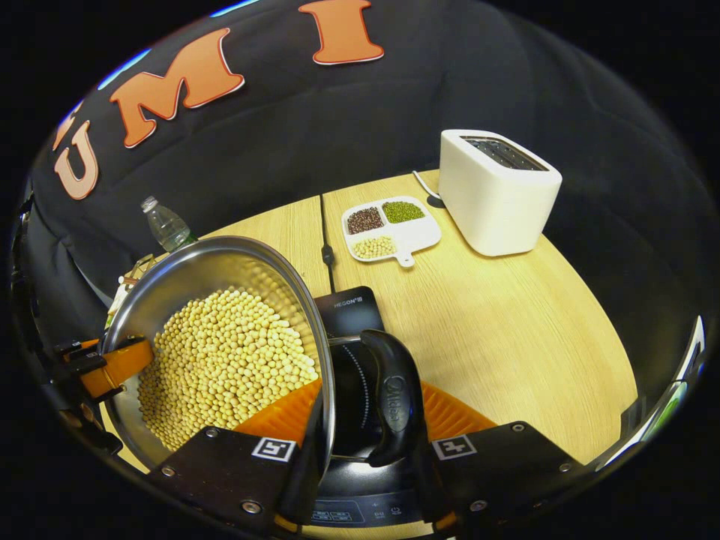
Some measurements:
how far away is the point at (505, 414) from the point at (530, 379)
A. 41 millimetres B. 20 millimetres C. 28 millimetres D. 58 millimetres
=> D.
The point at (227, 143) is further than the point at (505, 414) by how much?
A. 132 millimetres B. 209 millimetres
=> B.
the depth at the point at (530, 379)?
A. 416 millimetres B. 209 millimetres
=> B.
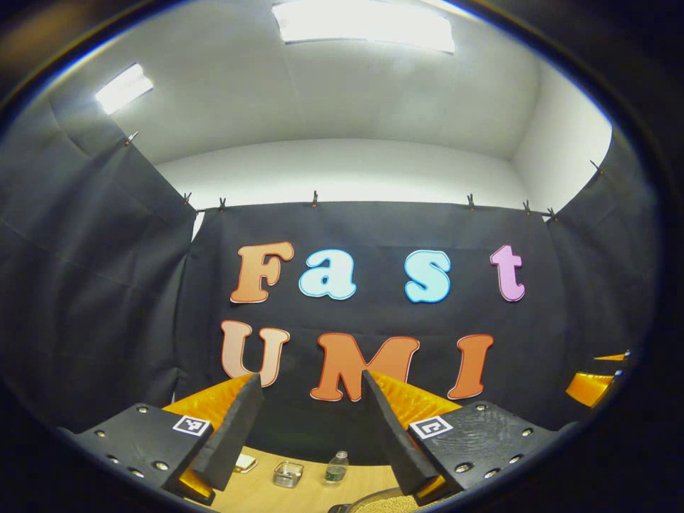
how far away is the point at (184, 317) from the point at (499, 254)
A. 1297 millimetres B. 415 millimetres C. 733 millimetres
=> A.
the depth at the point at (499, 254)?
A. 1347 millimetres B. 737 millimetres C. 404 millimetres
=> B.
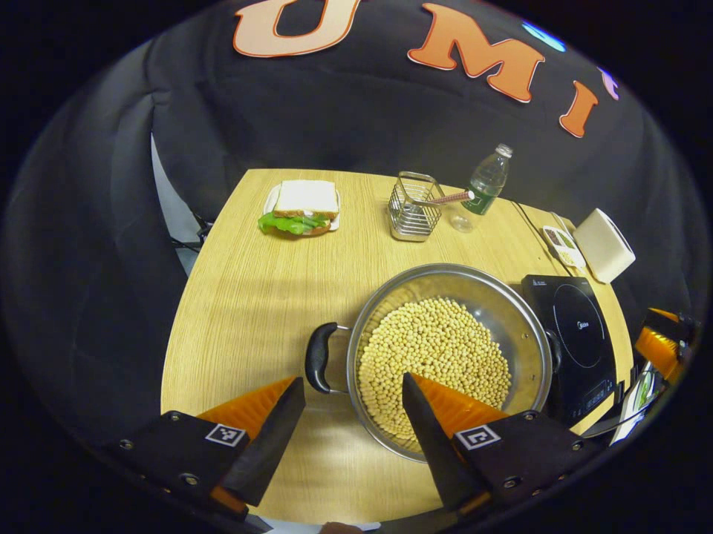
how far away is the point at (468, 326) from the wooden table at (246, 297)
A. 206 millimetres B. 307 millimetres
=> B.
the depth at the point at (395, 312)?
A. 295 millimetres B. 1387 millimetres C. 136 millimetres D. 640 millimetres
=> A.
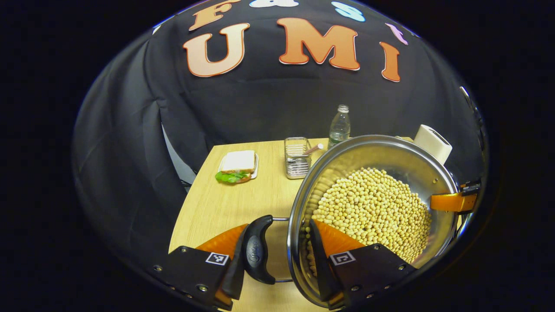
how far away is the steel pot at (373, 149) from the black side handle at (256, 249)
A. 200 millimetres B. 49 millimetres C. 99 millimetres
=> A.
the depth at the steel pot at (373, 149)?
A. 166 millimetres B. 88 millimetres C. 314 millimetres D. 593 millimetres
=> A.
